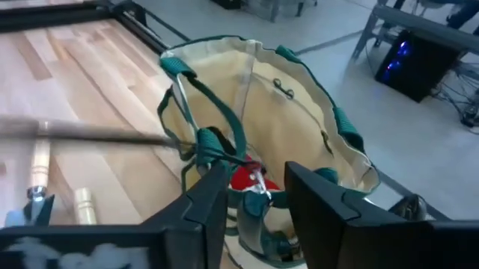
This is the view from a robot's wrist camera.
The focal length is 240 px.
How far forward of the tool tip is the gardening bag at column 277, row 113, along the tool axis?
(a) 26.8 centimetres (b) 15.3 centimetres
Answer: (b)
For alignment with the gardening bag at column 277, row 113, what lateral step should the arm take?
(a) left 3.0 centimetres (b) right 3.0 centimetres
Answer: (b)
